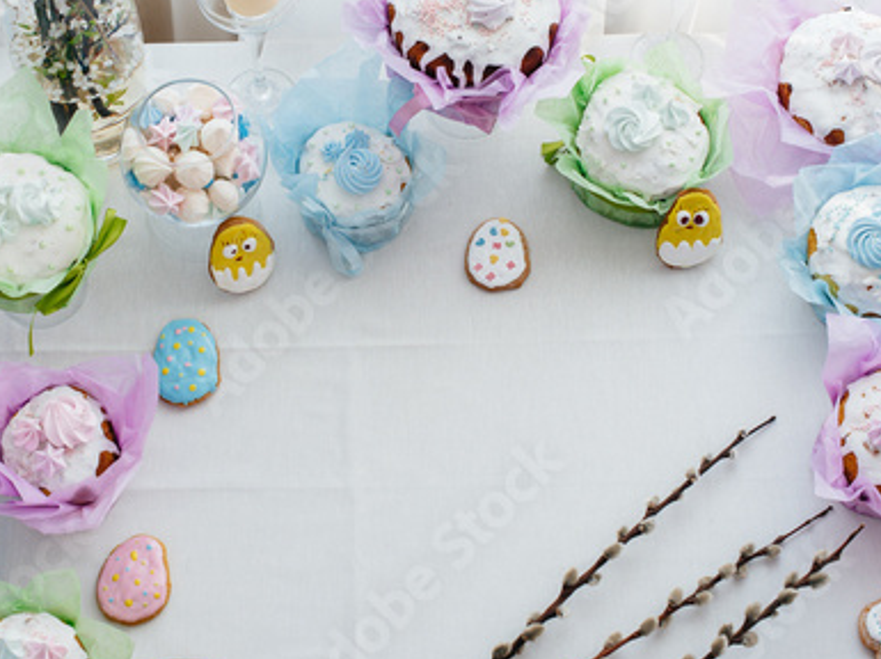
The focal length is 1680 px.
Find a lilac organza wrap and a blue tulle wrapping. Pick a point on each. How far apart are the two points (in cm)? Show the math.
Lilac organza wrap: at (28, 383), depth ~ 125.8 cm
Blue tulle wrapping: at (360, 106), depth ~ 134.0 cm
Offset in the image plane ~ 33.0 cm
Depth offset = 134.0 - 125.8 = 8.2 cm
Total distance = sqrt(offset in the image plane**2 + depth offset**2) = sqrt(33.0**2 + 8.2**2) = 34.0 cm
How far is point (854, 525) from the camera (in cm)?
125.4
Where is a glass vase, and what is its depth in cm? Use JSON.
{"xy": [85, 51], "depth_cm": 129.1}
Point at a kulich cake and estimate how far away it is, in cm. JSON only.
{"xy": [472, 10], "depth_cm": 127.1}
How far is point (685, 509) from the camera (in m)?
1.26
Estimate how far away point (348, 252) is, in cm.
132.8
